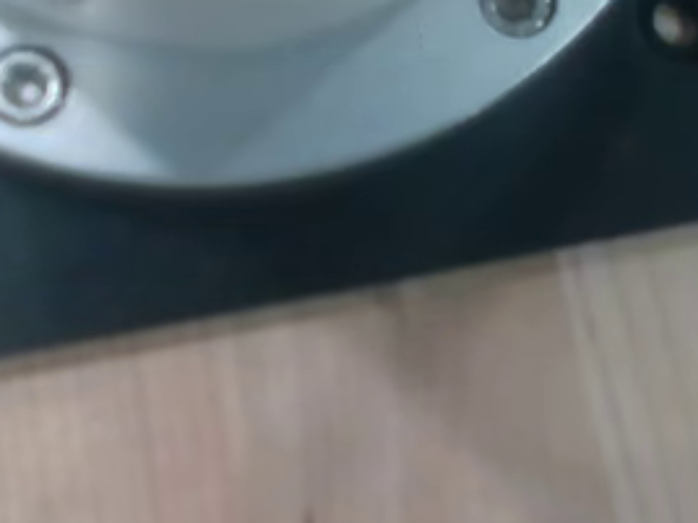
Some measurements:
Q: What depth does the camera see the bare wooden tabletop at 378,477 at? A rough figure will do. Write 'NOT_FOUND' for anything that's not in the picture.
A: 183 millimeters
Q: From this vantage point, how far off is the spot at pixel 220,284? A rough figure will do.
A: 170 millimeters
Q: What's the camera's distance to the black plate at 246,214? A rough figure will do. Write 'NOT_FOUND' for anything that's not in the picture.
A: 167 millimeters
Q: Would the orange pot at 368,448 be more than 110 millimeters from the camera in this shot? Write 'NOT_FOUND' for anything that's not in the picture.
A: NOT_FOUND
